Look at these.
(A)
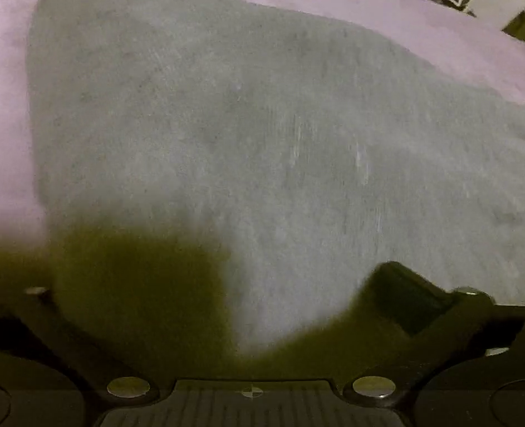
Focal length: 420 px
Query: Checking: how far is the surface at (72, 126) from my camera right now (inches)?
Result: 5.6 inches
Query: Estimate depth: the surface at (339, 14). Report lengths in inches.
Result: 13.5 inches
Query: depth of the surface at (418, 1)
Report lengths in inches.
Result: 19.6 inches
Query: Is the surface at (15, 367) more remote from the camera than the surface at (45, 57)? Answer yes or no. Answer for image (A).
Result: no
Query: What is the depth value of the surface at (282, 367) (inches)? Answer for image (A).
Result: 5.2 inches
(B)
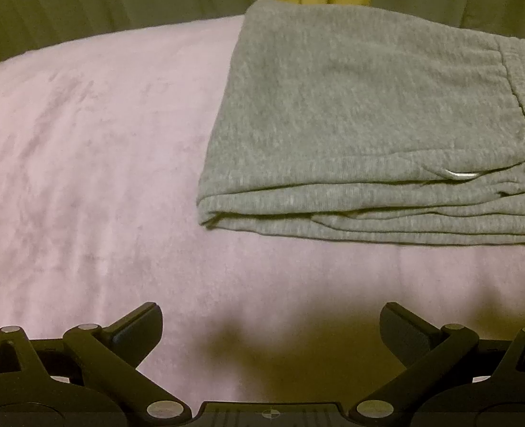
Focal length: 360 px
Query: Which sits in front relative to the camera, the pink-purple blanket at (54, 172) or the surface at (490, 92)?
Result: the surface at (490, 92)
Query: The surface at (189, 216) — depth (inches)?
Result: 12.4 inches
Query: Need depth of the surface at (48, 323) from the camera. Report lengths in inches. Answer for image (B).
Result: 11.1 inches
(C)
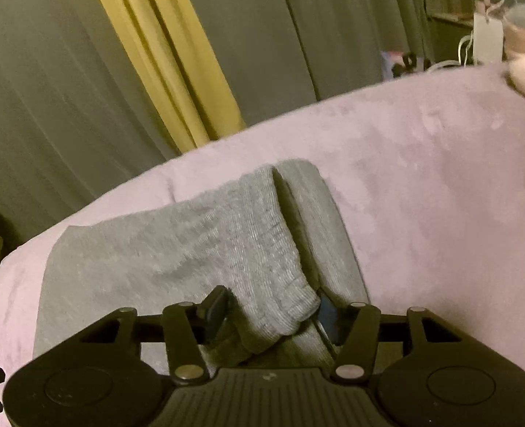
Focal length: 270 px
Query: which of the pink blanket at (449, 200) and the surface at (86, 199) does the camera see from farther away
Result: the surface at (86, 199)
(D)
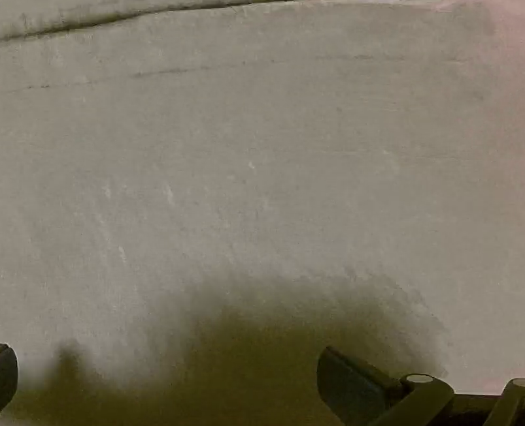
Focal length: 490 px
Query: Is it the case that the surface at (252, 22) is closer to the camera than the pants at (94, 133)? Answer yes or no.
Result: no
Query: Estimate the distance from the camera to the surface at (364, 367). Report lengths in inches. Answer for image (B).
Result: 9.4 inches
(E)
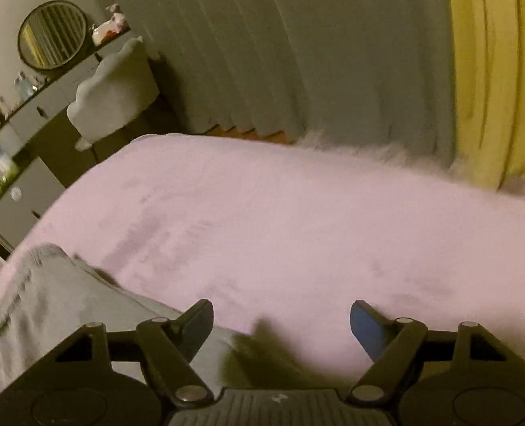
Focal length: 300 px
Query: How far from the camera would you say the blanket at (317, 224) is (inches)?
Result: 11.4 inches
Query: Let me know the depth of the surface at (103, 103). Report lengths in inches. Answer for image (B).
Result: 16.6 inches
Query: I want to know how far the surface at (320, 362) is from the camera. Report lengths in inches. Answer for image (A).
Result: 5.4 inches
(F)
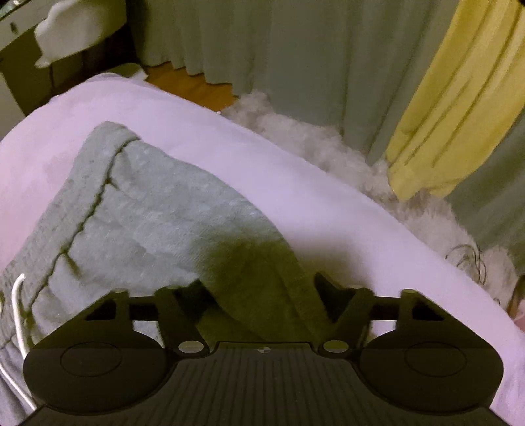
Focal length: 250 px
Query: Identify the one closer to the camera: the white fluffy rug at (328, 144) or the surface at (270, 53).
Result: the surface at (270, 53)
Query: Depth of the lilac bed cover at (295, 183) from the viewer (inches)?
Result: 8.1 inches
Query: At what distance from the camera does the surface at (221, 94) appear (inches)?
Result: 40.5 inches
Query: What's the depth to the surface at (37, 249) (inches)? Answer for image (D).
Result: 8.7 inches
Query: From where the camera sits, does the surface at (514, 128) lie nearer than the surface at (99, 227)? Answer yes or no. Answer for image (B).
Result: yes
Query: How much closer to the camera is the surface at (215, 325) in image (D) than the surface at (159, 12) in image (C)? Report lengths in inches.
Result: 21.6 inches
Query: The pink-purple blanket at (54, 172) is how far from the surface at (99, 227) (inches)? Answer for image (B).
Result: 4.6 inches
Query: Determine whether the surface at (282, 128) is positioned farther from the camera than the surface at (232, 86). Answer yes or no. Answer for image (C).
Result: no
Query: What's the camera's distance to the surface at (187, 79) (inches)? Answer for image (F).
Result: 42.5 inches
